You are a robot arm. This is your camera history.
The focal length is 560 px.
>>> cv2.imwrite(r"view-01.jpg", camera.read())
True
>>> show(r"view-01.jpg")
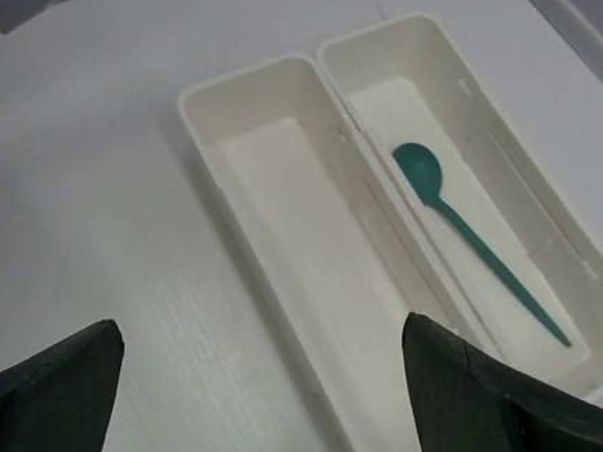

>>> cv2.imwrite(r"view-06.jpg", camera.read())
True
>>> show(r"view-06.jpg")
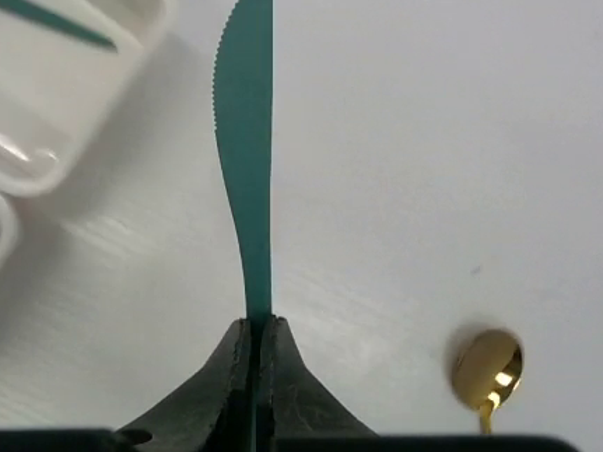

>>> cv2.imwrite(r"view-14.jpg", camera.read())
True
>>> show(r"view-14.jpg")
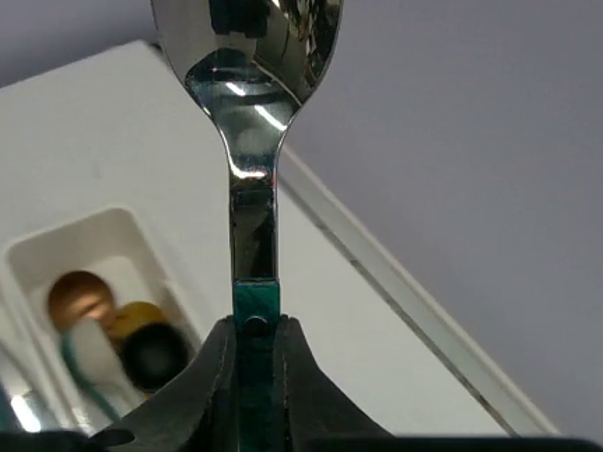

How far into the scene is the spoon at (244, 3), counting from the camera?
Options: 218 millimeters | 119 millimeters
119 millimeters
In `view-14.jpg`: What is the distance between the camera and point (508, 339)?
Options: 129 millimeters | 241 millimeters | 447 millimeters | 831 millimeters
447 millimeters
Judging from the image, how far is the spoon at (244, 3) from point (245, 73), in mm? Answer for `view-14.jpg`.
14 millimeters
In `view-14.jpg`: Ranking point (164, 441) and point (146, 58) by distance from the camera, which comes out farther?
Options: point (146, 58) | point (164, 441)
point (146, 58)
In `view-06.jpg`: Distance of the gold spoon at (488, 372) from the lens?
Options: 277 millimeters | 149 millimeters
277 millimeters
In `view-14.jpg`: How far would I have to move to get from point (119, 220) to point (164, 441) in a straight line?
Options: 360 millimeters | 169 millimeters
360 millimeters
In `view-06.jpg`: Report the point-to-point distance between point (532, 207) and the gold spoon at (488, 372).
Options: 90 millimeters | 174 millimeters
90 millimeters
